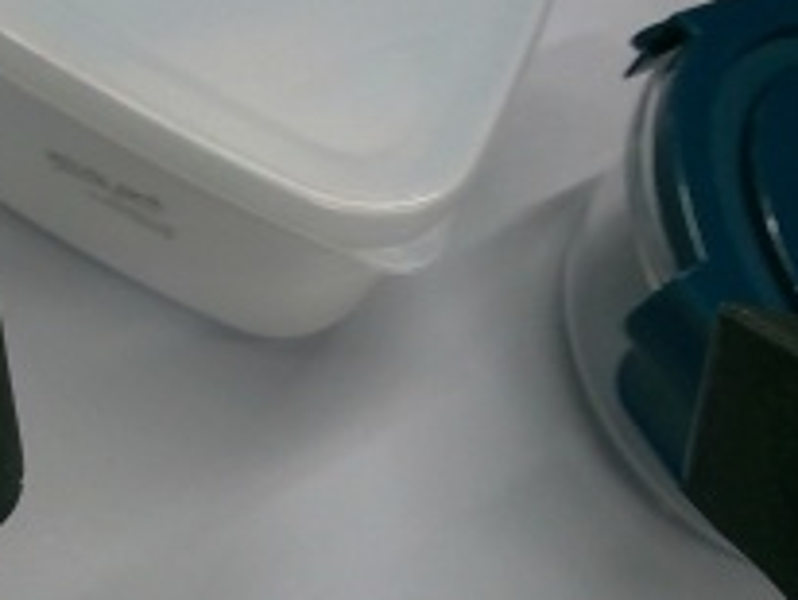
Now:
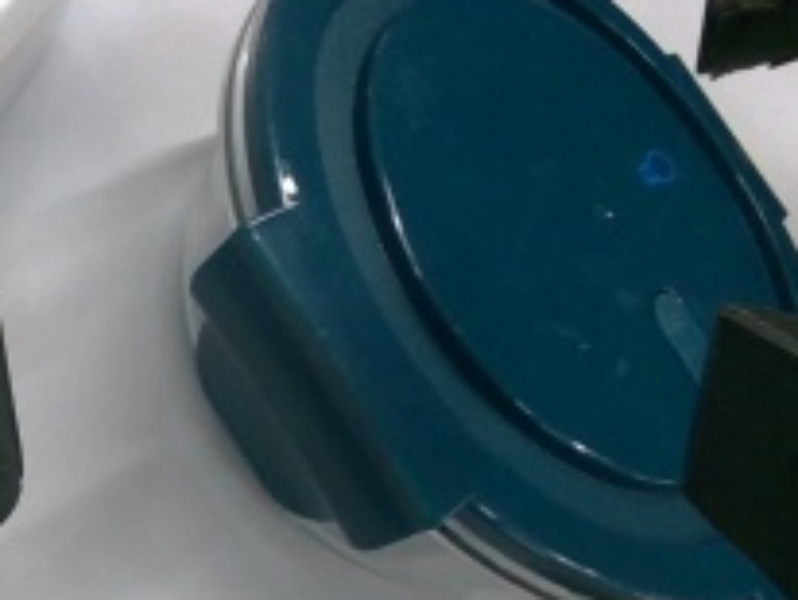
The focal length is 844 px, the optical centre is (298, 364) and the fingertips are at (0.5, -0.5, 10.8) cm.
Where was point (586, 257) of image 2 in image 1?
out of view
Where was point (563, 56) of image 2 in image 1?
out of view
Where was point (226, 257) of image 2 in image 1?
[659, 305]
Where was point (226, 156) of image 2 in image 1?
[636, 221]
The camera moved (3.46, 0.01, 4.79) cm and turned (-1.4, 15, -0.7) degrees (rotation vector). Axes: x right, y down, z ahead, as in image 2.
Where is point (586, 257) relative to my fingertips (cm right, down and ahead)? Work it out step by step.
In image 1: out of view, so can't triangulate
Depth: about 15.3 cm
Right of the camera = (x - centre x) * depth / focal length = (586 - 298) * 15.3 / 844 = 5.2 cm
Down from the camera = (y - centre y) * depth / focal length = (257 - 364) * 15.3 / 844 = -1.9 cm
From the fingertips = (right, down, depth) - fingertips = (5.2, -1.9, 15.3) - (0.5, -0.5, 10.8) = (4.7, -1.4, 4.5) cm
Between the fingers? no
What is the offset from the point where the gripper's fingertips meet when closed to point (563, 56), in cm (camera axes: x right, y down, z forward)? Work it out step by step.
In image 1: out of view, so can't triangulate
Depth: about 17.7 cm
Right of the camera = (x - centre x) * depth / focal length = (563 - 298) * 17.7 / 844 = 5.6 cm
Down from the camera = (y - centre y) * depth / focal length = (56 - 364) * 17.7 / 844 = -6.5 cm
From the fingertips = (right, down, depth) - fingertips = (5.6, -6.5, 17.7) - (0.5, -0.5, 10.8) = (5.1, -6.0, 6.9) cm
Between the fingers? no
